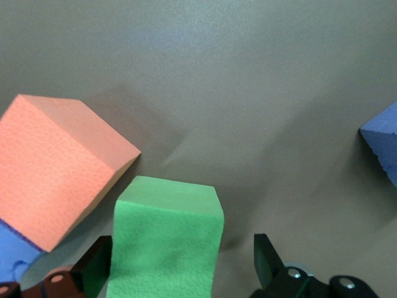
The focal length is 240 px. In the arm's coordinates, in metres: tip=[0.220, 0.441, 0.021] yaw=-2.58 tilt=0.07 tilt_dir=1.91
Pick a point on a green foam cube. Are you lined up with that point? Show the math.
Green foam cube: pixel (166, 242)
Spot straight below the gripper: (183, 237)
Error right in the picture ~ -0.007 m
Error up in the picture ~ 0.016 m (as if seen from straight overhead; perspective puts the point's pixel below the landing spot)
Picture right, in the arm's axes = (cos(yaw), sin(yaw)) = (cos(-2.58), sin(-2.58)) = (-0.846, -0.533)
Picture up, in the arm's axes = (-sin(yaw), cos(yaw)) = (0.533, -0.846)
Move = error right * picture right + error up * picture up = -0.007 * (-0.846, -0.533) + 0.016 * (0.533, -0.846) = (0.014, -0.010) m
New position = tip + move = (0.220, 0.441) + (0.014, -0.010) = (0.234, 0.431) m
Distance to move = sqrt(0.014**2 + (-0.010)**2) = 0.017 m
Lined up (within 0.02 m)? 0.017 < 0.02, so yes
